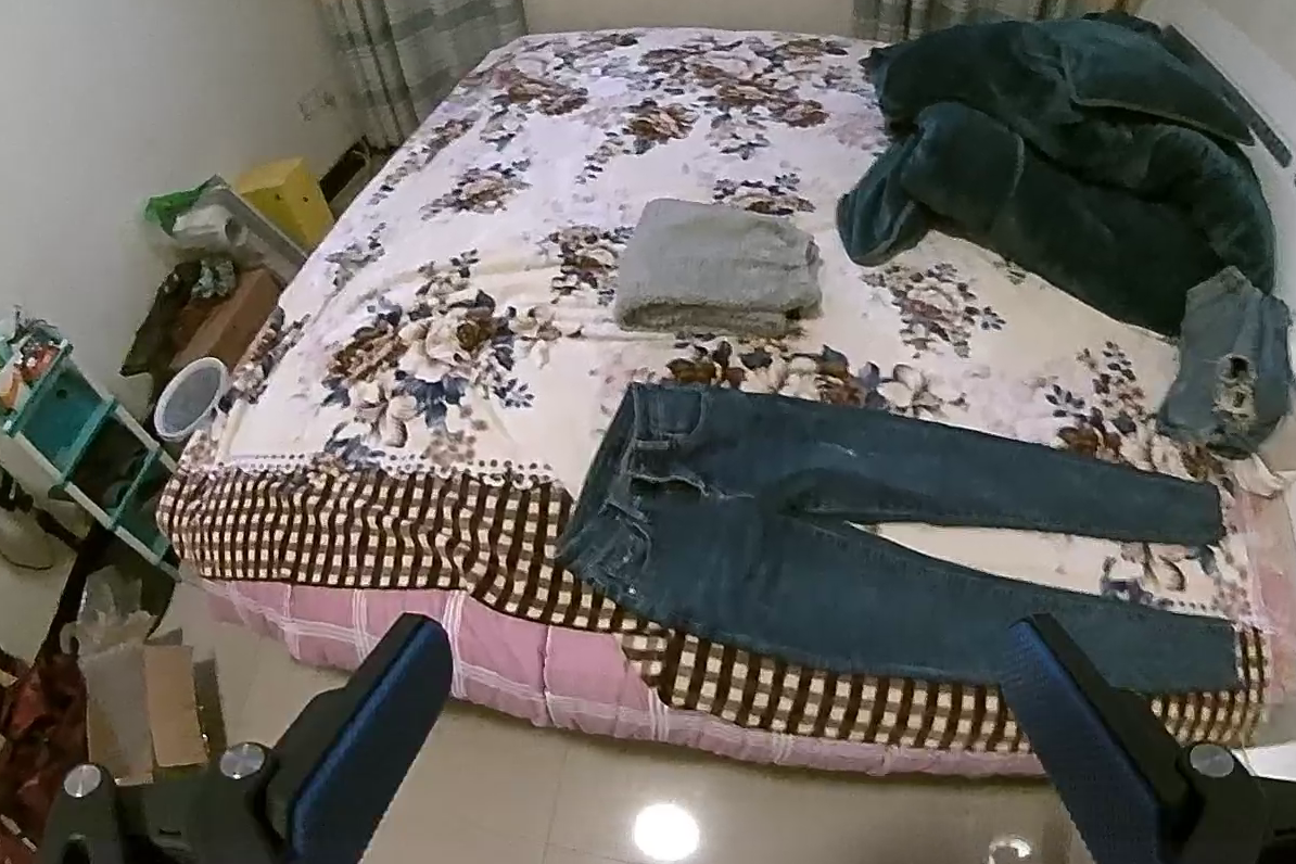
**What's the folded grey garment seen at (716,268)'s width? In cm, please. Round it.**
31 cm

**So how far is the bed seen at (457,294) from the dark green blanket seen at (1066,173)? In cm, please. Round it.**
111 cm

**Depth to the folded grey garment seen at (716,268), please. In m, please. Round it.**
0.96 m

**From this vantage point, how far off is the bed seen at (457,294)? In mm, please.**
1068 mm

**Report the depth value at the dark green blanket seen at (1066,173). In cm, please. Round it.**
99 cm

